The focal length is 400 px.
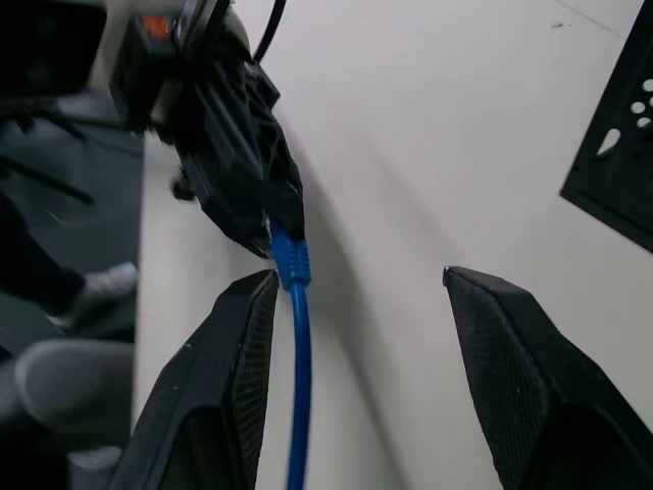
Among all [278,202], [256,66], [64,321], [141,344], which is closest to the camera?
[278,202]

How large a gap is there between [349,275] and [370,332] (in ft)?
0.115

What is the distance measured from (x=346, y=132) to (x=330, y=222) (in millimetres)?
83

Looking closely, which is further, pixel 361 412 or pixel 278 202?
pixel 361 412

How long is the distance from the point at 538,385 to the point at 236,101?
0.120m

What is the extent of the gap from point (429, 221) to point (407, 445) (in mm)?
120

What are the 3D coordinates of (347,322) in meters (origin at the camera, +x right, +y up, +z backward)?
(0.013, -0.038, -0.200)

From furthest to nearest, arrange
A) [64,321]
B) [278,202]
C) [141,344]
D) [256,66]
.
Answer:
[64,321], [141,344], [256,66], [278,202]

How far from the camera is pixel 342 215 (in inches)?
9.54

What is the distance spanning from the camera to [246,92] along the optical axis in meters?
0.143

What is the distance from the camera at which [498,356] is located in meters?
0.072

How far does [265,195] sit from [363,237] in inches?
4.48

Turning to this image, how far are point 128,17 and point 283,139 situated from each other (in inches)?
2.86

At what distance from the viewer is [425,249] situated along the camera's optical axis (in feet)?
0.718

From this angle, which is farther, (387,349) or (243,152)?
(387,349)

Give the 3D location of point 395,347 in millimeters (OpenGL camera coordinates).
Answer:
(34, -48, -188)

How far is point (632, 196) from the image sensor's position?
18.9 cm

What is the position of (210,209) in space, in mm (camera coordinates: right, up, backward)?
(-39, 12, -141)

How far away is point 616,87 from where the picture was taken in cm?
16.9

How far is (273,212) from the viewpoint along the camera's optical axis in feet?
0.410

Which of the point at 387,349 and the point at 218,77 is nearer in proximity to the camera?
the point at 218,77

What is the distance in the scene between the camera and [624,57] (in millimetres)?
161

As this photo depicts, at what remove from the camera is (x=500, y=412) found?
71 millimetres
